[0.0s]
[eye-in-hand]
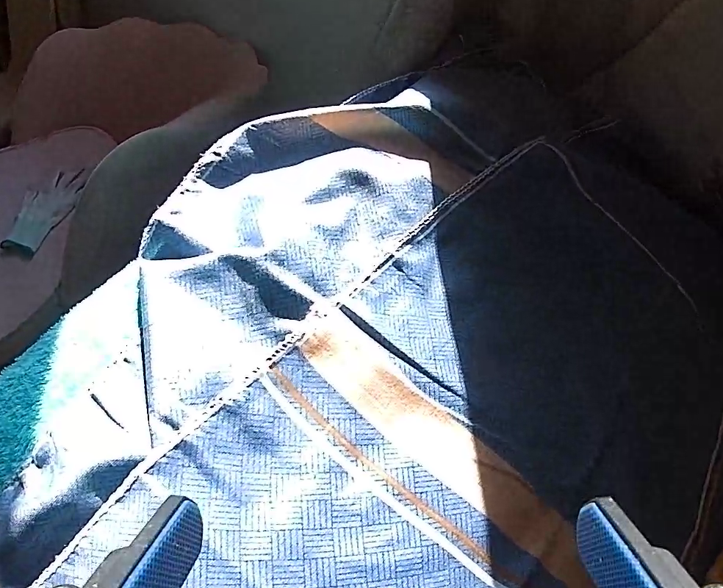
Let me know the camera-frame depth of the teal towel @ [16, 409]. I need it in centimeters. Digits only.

14.1

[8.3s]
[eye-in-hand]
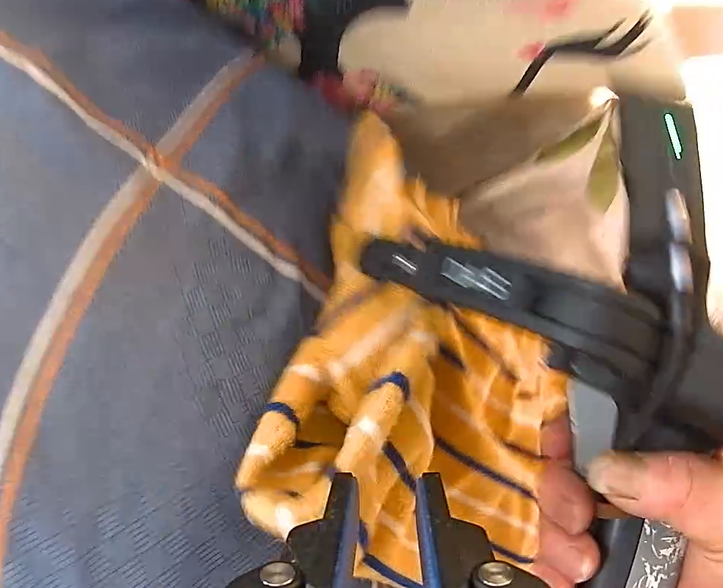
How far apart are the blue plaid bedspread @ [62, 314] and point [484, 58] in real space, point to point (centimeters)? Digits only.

25.9

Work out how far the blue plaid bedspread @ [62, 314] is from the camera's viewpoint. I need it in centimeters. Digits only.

14.5

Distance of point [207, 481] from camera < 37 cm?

yes

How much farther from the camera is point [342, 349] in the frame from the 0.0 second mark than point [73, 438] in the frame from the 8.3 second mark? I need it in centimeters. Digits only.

5.5

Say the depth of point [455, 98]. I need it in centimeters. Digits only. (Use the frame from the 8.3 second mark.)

30.5

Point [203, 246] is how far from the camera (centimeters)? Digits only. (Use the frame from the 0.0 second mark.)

19.8

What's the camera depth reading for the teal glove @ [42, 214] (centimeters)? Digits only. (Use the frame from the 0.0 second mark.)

53.9

